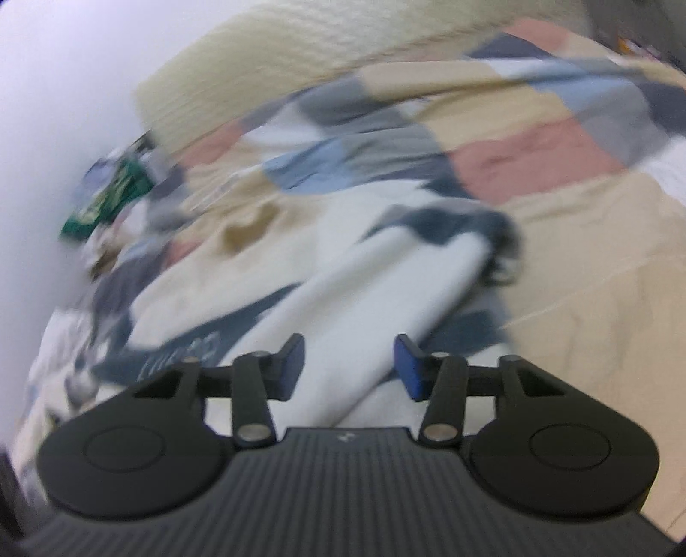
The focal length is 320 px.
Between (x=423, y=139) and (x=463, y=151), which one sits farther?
(x=423, y=139)

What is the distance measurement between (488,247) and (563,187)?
0.627 ft

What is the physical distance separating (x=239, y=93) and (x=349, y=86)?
0.57 metres

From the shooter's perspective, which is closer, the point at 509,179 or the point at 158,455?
the point at 158,455

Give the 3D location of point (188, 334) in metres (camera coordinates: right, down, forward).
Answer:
(-0.195, 0.084, 0.349)

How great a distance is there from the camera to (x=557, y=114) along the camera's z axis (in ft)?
1.31

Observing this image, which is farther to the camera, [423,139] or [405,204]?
[423,139]

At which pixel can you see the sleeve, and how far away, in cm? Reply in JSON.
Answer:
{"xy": [365, 309], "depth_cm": 23.6}

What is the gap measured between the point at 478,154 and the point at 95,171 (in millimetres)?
1484

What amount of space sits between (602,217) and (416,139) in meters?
0.34

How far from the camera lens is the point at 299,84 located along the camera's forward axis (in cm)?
93.5

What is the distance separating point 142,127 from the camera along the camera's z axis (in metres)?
1.10

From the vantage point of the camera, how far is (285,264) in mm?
345

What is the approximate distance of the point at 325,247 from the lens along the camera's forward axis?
0.36 metres

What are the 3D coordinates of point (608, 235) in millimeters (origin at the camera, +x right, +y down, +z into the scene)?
(231, -27, 212)

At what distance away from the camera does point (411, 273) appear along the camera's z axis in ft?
0.78

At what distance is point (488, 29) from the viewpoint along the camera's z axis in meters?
0.76

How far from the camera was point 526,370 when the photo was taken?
7.9 cm
